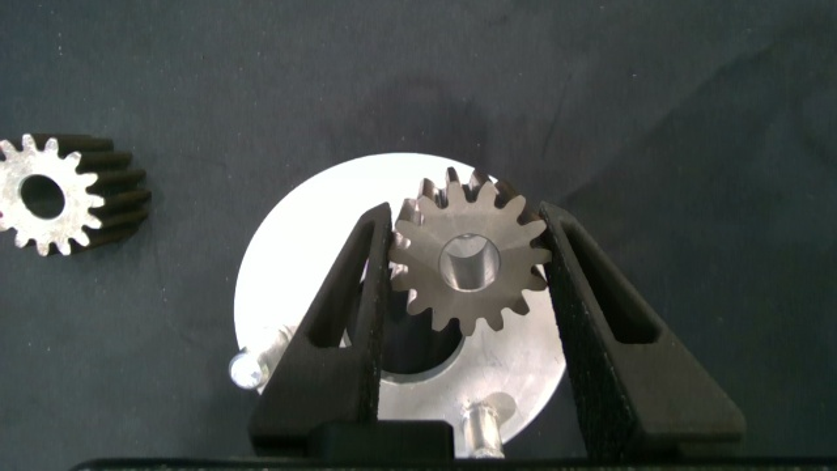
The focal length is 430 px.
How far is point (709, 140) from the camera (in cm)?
16.2
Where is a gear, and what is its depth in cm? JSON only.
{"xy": [440, 262], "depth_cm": 10.8}
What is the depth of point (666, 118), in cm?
16.0
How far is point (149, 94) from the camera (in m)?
0.16
